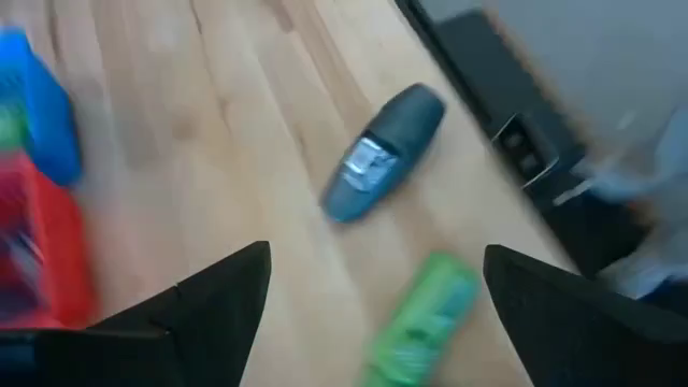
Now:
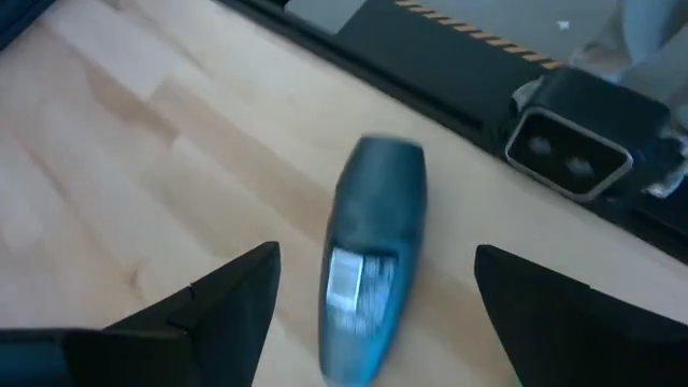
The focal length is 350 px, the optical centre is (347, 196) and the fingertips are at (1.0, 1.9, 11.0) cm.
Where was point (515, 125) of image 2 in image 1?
[506, 121]
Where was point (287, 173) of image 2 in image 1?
[352, 85]
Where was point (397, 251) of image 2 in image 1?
[402, 152]
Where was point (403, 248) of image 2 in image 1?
[406, 153]
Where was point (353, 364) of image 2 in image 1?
[340, 205]
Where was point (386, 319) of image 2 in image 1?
[374, 190]
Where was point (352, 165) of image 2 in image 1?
[400, 96]
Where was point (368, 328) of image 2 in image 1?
[361, 186]
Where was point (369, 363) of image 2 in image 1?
[350, 208]
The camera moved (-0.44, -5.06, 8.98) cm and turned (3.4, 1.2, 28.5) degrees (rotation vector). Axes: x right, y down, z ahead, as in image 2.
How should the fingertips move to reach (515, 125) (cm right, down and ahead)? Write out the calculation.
In image 1: (506, 121)
Lens distortion: small
Corrected for the turn = (506, 121) rotated by (-3.4, -1.2, -28.5) degrees = (446, 79)
Parallax in x = 446 - 515 = -69 px
Pixels from centre = 446 - 347 = 99 px
Depth = (focal length * move right - pixels from centre * move ahead) / parallax = (350 * (-0.44) - 99 * 8.98) / (-69) = (-154 - 889.02) / (-69) = -1043.02 / (-69) = 15.1 cm
Right of the camera = (x - centre x) * depth / focal length = (515 - 347) * 15.1 / 350 = 7.2 cm
Down from the camera = (y - centre y) * depth / focal length = (125 - 196) * 15.1 / 350 = -3.1 cm
From the fingertips = (right, down, depth) - fingertips = (7.2, -3.1, 15.1) - (1.0, 1.9, 11.0) = (6.2, -5.0, 4.1) cm
Between the fingers? no
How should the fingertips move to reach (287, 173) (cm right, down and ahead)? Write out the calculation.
In image 1: (352, 85)
Lens distortion: small
Corrected for the turn = (352, 85) rotated by (-3.4, -1.2, -28.5) degrees = (297, 119)
Parallax in y = 119 - 173 = -54 px
Pixels from centre = 119 - 196 = -77 px
Depth = (focal length * move down - pixels from centre * move ahead) / parallax = (350 * (-5.06) - (-77) * 8.98) / (-54) = (-1771 - (-691.46)) / (-54) = -1079.54 / (-54) = 20.0 cm
Right of the camera = (x - centre x) * depth / focal length = (287 - 347) * 20.0 / 350 = -3.4 cm
Down from the camera = (y - centre y) * depth / focal length = (173 - 196) * 20.0 / 350 = -1.3 cm
From the fingertips = (right, down, depth) - fingertips = (-3.4, -1.3, 20.0) - (1.0, 1.9, 11.0) = (-4.4, -3.2, 9.0) cm
Between the fingers? no
